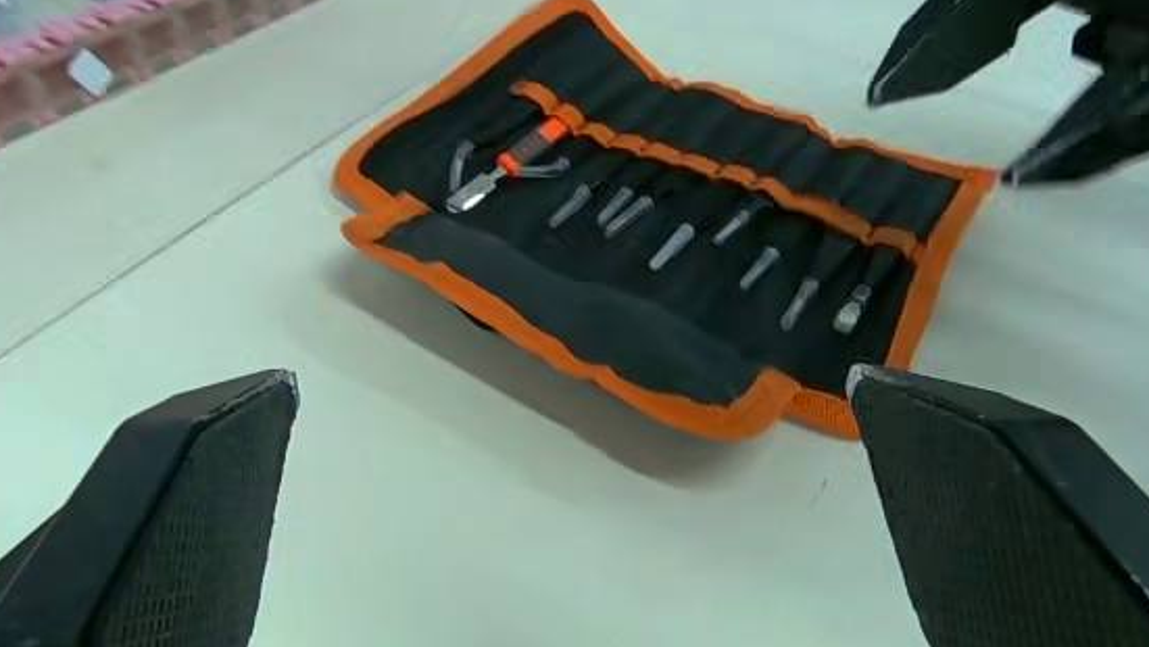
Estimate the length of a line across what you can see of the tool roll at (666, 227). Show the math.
True size ≈ 21.5 cm
Edges: (399, 114), (921, 336)
Size in the image = √((921 - 399)² + (336 - 114)²) = 567 px
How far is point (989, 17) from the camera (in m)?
0.218
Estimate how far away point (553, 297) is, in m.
0.256
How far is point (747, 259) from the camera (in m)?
0.284
